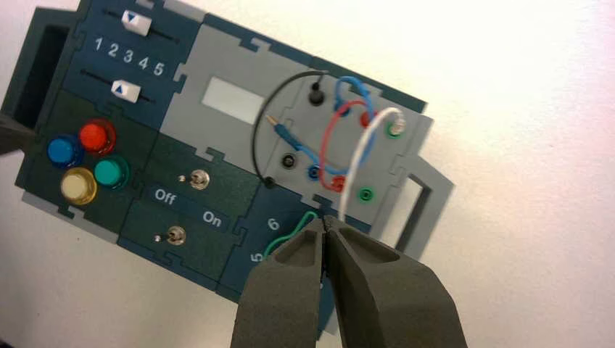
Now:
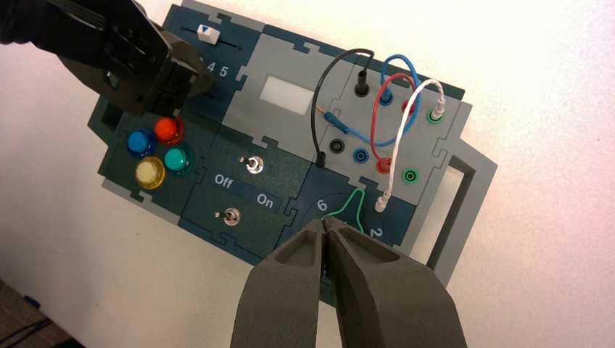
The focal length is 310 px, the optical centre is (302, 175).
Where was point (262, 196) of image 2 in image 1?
[209, 213]
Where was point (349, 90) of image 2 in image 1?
[303, 97]
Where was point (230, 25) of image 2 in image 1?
[163, 12]
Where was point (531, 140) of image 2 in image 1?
[490, 144]
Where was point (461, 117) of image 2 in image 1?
[421, 132]
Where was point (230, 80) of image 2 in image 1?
[166, 80]
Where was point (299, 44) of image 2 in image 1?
[247, 40]
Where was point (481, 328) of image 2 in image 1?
hidden
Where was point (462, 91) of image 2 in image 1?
[422, 103]
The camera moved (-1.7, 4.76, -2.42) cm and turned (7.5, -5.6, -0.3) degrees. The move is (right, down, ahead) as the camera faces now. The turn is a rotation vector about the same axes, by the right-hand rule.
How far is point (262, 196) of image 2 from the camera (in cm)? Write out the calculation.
Same point in image 1: (209, 213)
Lens distortion: small
Without the rotation = (209, 213) rotated by (-7.5, 5.6, 0.3) degrees = (239, 253)
Disparity in y = 253 - 196 = 57 px
Pixels from centre = 253 - 175 = 78 px
Depth = (focal length × move down - pixels from centre × move ahead) / disparity = (310 × 4.76 - 78 × (-2.42)) / 57 = (1475.6 - (-188.76)) / 57 = 1664.36 / 57 = 29.2 cm
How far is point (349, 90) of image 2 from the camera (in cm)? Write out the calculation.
Same point in image 1: (303, 97)
Lens distortion: small
Without the rotation = (303, 97) rotated by (-7.5, 5.6, 0.3) degrees = (333, 139)
Disparity in y = 139 - 90 = 49 px
Pixels from centre = 139 - 175 = -36 px
Depth = (focal length × move down - pixels from centre × move ahead) / disparity = (310 × 4.76 - (-36) × (-2.42)) / 49 = (1475.6 - 87.12) / 49 = 1388.48 / 49 = 28.3 cm
